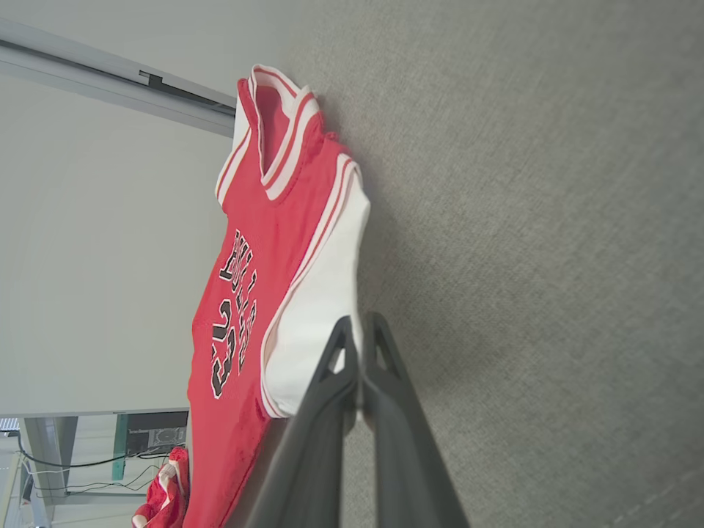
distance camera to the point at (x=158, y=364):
97.8 cm
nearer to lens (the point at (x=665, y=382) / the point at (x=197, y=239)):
The point at (x=665, y=382)
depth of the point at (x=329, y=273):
16.2 cm
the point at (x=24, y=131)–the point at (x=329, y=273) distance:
71.0 cm
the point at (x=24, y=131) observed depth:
57.7 cm
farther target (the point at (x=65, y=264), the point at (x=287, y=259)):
The point at (x=65, y=264)
